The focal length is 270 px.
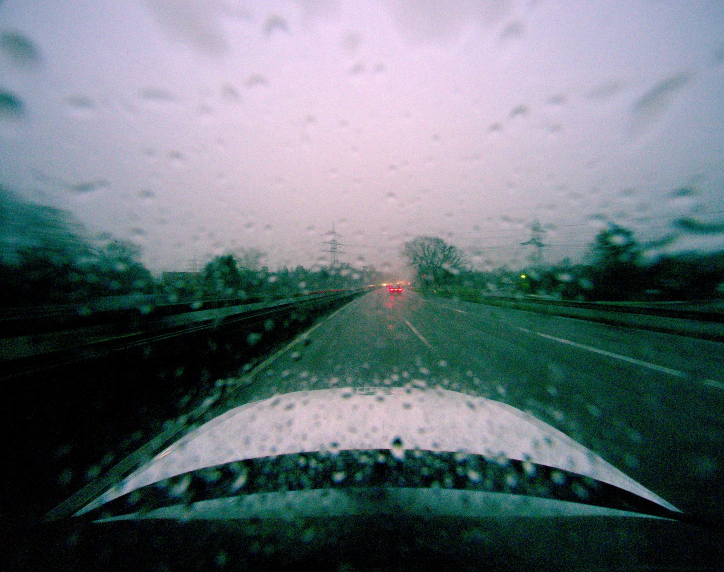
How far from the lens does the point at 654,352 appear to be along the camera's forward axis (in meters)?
6.15

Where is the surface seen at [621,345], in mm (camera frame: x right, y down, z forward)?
(6506, 1532, 6925)

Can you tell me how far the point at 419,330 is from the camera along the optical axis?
29.8 feet

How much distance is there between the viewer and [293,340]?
7.72 meters

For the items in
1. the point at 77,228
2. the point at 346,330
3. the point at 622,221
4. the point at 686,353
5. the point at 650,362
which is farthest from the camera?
the point at 622,221

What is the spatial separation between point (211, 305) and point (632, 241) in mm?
60254

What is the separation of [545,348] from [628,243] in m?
54.6

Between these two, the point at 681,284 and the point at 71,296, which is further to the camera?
the point at 681,284

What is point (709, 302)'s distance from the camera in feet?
105

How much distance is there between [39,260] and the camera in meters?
16.8

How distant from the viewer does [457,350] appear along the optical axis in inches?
252

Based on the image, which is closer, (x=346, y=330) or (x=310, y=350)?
(x=310, y=350)

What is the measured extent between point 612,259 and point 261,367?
61.8 meters

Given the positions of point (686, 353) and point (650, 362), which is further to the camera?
point (686, 353)

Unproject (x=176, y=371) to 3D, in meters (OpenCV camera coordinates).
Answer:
(-3.35, 1.51, 4.76)

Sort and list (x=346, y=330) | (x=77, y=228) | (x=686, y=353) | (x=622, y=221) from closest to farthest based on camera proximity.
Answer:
(x=686, y=353) < (x=346, y=330) < (x=77, y=228) < (x=622, y=221)

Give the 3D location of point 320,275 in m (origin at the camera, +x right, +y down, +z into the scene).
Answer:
(-3.92, -0.75, 22.69)

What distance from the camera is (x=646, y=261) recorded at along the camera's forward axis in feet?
138

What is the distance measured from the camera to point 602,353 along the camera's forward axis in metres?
6.19

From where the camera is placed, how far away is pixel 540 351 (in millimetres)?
6262

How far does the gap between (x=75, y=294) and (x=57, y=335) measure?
22836mm

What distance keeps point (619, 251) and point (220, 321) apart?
58.5 m

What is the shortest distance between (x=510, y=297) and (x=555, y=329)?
1157 cm
